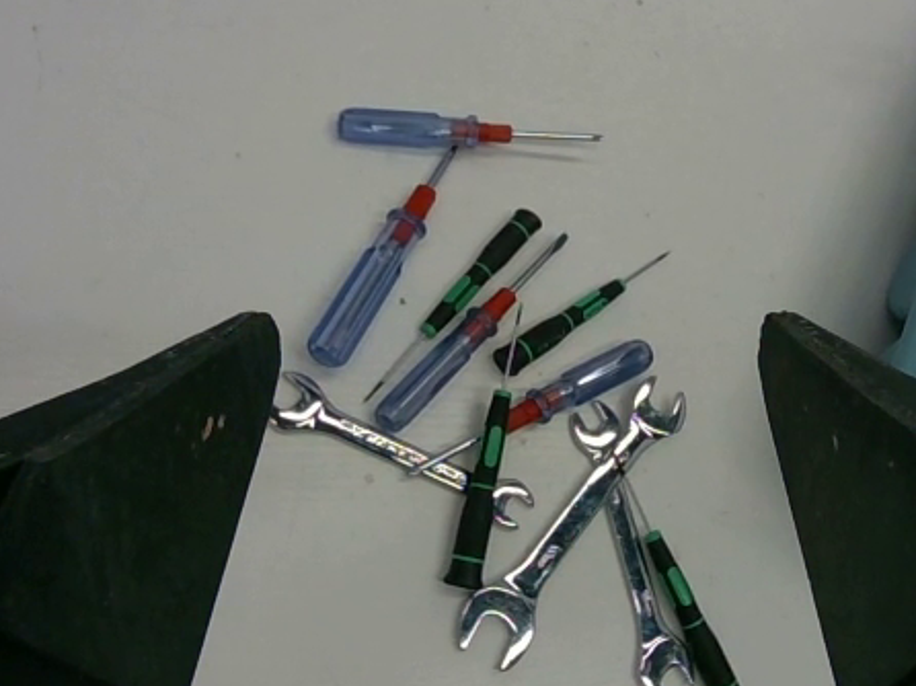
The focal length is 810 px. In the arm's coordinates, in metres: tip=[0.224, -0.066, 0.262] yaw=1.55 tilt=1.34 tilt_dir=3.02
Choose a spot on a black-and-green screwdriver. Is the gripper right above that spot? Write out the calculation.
Black-and-green screwdriver: pixel (549, 331)
Where the gripper would land: (319, 499)
Error right in the image ≈ 0.116 m
Error up in the image ≈ 0.094 m
Image right, in the arm's axes = (cos(yaw), sin(yaw)) = (cos(1.55), sin(1.55)) = (0.021, 1.000)
Image up, in the arm's axes = (-sin(yaw), cos(yaw)) = (-1.000, 0.021)
Move = error right · image right + error up · image up = 0.116 · (0.021, 1.000) + 0.094 · (-1.000, 0.021) = (-0.092, 0.118) m
New position = tip + move = (0.224, -0.066) + (-0.092, 0.118) = (0.132, 0.052) m
Distance to move = √((-0.092)² + 0.118²) = 0.150 m
Lined up (within 0.02 m)? 0.150 ≥ 0.02, so no
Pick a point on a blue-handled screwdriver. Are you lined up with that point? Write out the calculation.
Blue-handled screwdriver: pixel (370, 280)
Where the gripper would land: (319, 499)
Error right in the image ≈ 0.013 m
Error up in the image ≈ 0.109 m
Image right, in the arm's axes = (cos(yaw), sin(yaw)) = (cos(1.55), sin(1.55)) = (0.021, 1.000)
Image up, in the arm's axes = (-sin(yaw), cos(yaw)) = (-1.000, 0.021)
Move = error right · image right + error up · image up = 0.013 · (0.021, 1.000) + 0.109 · (-1.000, 0.021) = (-0.109, 0.015) m
New position = tip + move = (0.224, -0.066) + (-0.109, 0.015) = (0.115, -0.051) m
Distance to move = √((-0.109)² + 0.015²) = 0.110 m
Lined up (within 0.02 m)? 0.110 ≥ 0.02, so no
